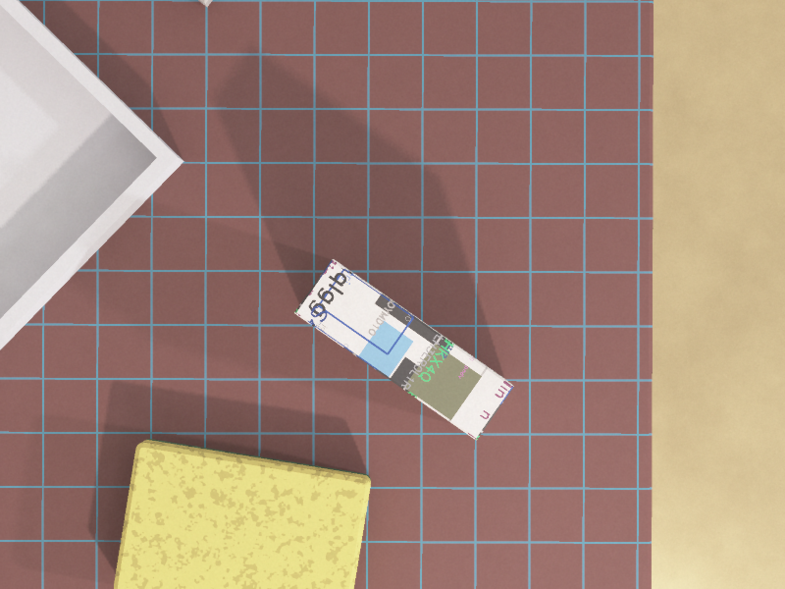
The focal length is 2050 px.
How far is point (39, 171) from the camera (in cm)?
91.1
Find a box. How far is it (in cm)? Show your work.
Location: (404, 348)
Opposite edges: (314, 286), (495, 412)
Size in the image = √((495 − 314)² + (412 − 286)²) = 221 px
Real size ≈ 9.1 cm
Depth = focal length × real size ÷ size in the image = 2050 × 9.1 ÷ 221 = 84.4 cm
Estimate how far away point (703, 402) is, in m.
1.56
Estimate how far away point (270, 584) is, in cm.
88.9
